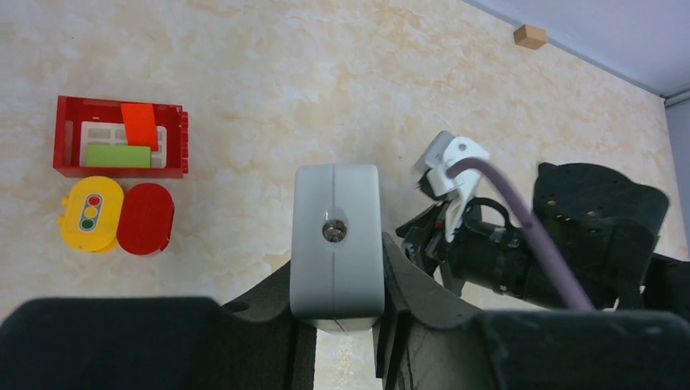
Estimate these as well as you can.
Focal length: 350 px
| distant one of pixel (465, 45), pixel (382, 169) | pixel (465, 45) |
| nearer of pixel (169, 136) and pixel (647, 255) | pixel (647, 255) |
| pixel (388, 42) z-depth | 493 mm |
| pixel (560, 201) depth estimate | 219 mm |
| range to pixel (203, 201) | 352 mm |
